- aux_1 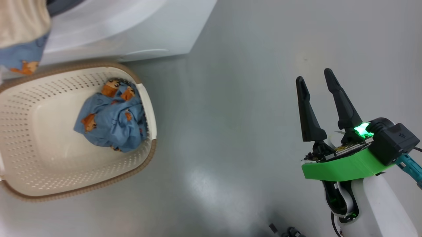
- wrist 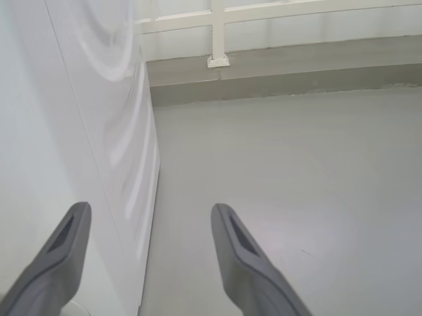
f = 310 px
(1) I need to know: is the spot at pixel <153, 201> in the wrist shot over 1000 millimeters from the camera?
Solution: no
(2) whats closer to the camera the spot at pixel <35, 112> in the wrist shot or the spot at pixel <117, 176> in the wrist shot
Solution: the spot at pixel <35, 112> in the wrist shot
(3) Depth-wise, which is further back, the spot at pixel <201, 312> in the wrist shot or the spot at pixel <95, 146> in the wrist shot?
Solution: the spot at pixel <201, 312> in the wrist shot
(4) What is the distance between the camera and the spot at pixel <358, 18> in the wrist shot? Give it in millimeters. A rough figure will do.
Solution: ~1224 millimeters
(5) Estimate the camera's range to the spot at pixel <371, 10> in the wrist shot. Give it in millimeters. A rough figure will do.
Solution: ~1211 millimeters
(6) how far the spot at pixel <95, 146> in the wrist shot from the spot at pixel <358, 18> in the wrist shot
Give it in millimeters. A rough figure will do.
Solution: ~1194 millimeters
